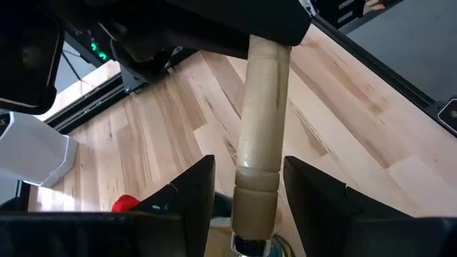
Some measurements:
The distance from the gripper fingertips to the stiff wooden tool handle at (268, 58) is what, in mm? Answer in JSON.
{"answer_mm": 52}
